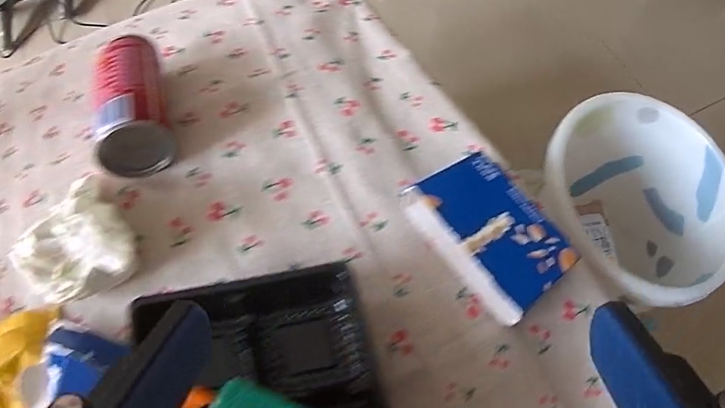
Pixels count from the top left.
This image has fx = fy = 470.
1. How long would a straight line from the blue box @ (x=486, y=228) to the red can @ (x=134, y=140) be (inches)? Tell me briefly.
Taking depth into account, the blue box @ (x=486, y=228) and the red can @ (x=134, y=140) are 8.1 inches apart.
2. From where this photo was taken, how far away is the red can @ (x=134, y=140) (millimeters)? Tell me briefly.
The distance between the lens and the red can @ (x=134, y=140) is 238 millimeters.
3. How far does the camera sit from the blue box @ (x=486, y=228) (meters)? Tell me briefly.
The z-distance from the camera to the blue box @ (x=486, y=228) is 0.247 meters.
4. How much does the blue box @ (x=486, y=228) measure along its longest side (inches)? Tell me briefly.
The length of the blue box @ (x=486, y=228) is about 3.5 inches.
